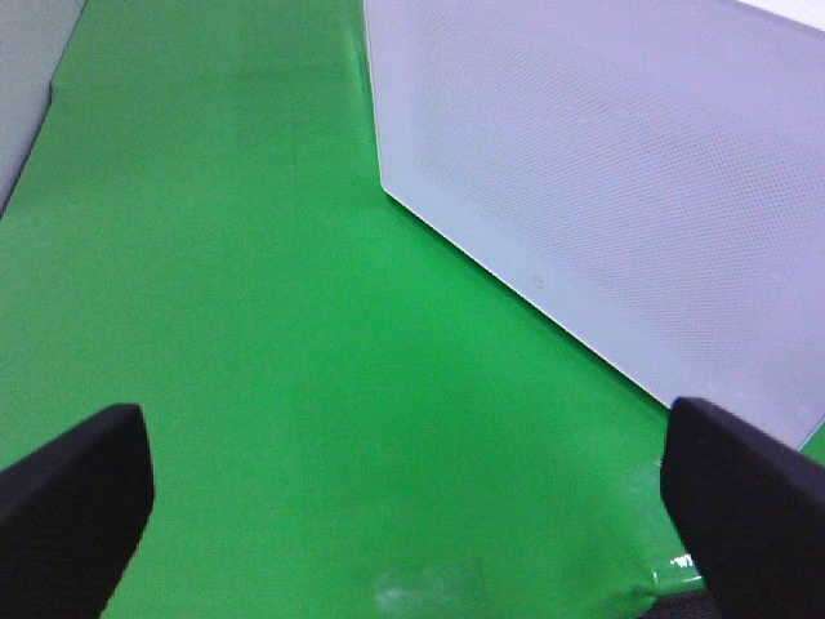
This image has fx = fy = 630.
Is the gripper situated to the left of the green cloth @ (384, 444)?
No.
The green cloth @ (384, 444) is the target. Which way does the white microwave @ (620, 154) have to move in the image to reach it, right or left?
Left.
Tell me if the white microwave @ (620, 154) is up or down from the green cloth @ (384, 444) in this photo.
Up.
